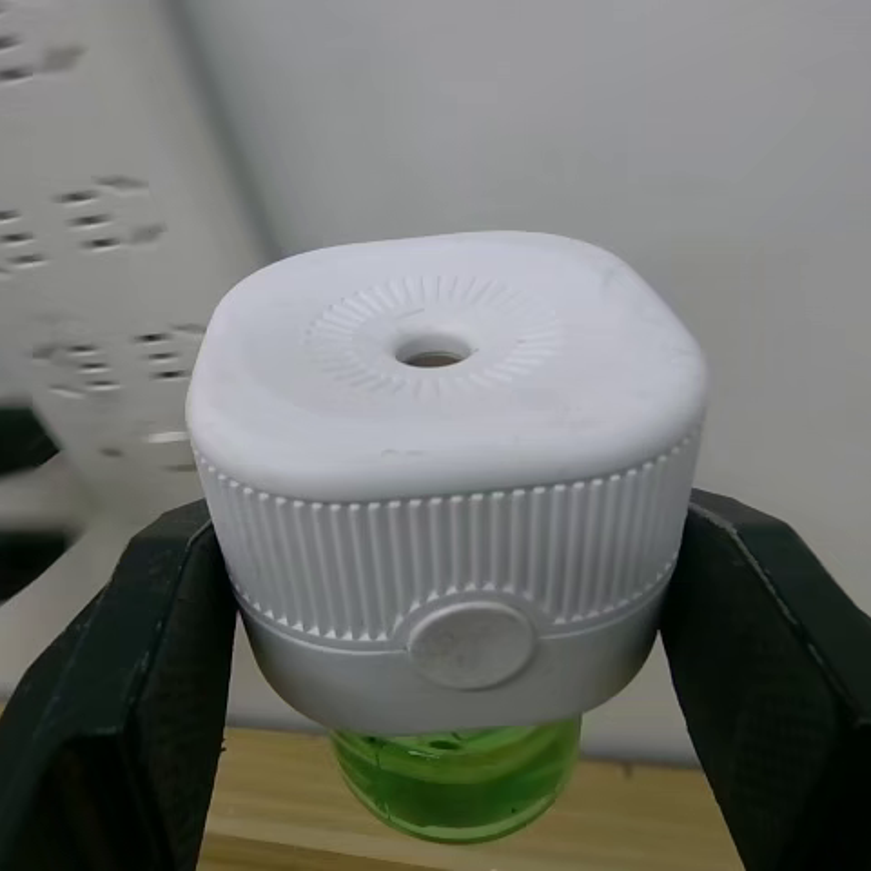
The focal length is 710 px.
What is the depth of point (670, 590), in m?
0.086
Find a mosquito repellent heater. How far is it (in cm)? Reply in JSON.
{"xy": [447, 479], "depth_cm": 6.5}
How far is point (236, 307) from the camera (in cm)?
9.2
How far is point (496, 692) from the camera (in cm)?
7.8
